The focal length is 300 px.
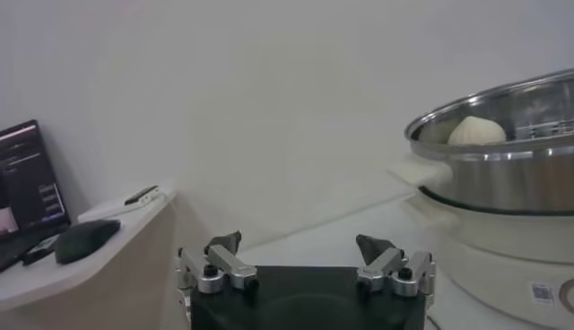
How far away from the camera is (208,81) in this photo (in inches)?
25.31

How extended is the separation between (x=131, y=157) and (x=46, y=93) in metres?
0.225

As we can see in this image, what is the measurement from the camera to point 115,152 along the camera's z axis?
2.224ft

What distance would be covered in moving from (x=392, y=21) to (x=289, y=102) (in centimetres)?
27.5

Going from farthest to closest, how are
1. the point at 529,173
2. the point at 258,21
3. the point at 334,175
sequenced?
the point at 334,175 → the point at 258,21 → the point at 529,173

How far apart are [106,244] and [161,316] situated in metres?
0.435

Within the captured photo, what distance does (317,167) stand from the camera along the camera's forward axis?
2.258 ft

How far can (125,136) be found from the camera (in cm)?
66.9

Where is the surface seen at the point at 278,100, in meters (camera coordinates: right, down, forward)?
(-0.022, -0.144, 0.654)

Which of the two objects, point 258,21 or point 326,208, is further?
point 326,208

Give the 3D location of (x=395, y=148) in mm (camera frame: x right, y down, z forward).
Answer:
(248, -41, 679)

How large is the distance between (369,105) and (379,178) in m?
0.171

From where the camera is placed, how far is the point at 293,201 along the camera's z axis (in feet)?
2.317

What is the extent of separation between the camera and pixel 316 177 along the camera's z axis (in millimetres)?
693

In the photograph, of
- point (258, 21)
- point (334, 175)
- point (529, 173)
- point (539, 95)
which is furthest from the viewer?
point (334, 175)

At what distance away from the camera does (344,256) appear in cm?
56.9

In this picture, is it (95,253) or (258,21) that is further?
(258,21)

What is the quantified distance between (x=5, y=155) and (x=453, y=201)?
887mm

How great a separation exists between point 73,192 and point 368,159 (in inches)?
27.67

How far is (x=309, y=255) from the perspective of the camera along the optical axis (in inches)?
24.12

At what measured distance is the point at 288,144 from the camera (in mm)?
676

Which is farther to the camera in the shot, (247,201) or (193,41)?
(247,201)

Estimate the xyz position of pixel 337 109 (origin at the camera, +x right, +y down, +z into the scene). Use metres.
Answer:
(0.110, -0.125, 0.658)
